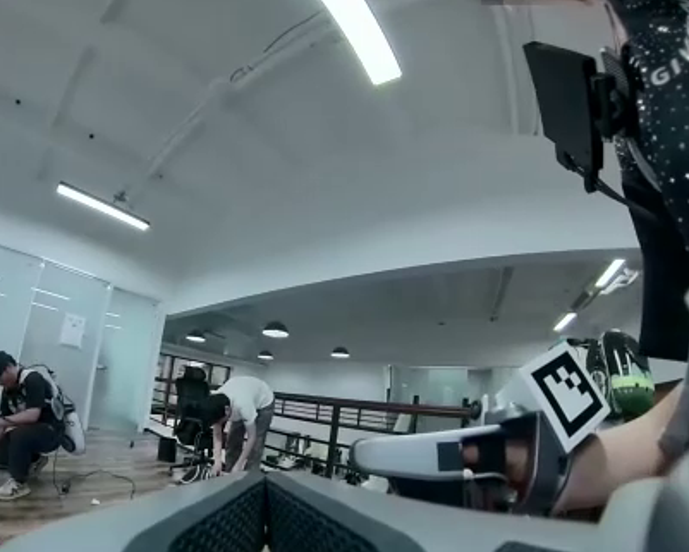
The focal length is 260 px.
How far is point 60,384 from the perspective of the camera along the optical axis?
197.9cm

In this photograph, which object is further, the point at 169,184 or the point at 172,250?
the point at 172,250

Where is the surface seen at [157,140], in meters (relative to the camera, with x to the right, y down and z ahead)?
(-2.189, -1.888, 2.685)

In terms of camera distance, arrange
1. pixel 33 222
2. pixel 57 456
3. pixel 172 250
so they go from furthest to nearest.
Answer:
1. pixel 172 250
2. pixel 33 222
3. pixel 57 456

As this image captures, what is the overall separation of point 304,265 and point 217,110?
2055 mm

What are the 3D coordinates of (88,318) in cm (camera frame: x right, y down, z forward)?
(-375.2, 43.8, 262.7)

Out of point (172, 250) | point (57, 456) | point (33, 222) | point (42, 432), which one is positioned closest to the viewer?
point (42, 432)

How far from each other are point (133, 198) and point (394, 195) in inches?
148.98

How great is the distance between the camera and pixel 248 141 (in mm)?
3037

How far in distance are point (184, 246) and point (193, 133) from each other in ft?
7.87

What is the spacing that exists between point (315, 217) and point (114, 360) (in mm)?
3791

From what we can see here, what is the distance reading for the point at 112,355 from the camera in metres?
2.88

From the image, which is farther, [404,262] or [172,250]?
[172,250]

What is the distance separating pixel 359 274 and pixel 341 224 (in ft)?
2.26

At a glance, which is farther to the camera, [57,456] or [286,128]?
[286,128]

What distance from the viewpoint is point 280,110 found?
275.8 cm

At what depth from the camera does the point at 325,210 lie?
3192 mm

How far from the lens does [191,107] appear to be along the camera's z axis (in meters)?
2.47

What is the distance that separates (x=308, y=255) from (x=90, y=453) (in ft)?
11.40

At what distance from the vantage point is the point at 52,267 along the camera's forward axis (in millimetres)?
2277

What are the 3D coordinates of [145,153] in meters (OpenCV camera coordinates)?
(-2.477, -1.817, 2.783)

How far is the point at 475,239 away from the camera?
233.0 centimetres

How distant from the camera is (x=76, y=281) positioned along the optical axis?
8.472ft
